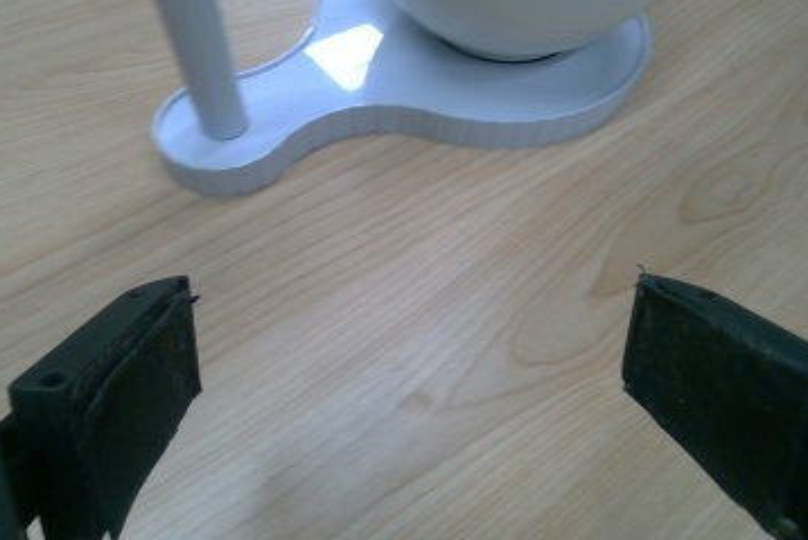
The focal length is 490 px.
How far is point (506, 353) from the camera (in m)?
0.17
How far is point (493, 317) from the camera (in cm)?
17.3
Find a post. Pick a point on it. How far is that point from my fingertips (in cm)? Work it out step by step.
Where the fingertips would meet: at (398, 301), depth ≈ 11.4 cm
Post: at (206, 66), depth ≈ 17.4 cm
Forward = object depth - fingertip depth = 17.4 - 11.4 = 6.0 cm
Right of the fingertips ≈ -6.3 cm
Down from the fingertips ≈ -7.9 cm
Total distance = sqrt(forward^2 + right^2 + down^2) = sqrt(6.0^2 + (-6.3)^2 + (-7.9)^2) = 11.8 cm
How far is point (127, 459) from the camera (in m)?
0.07
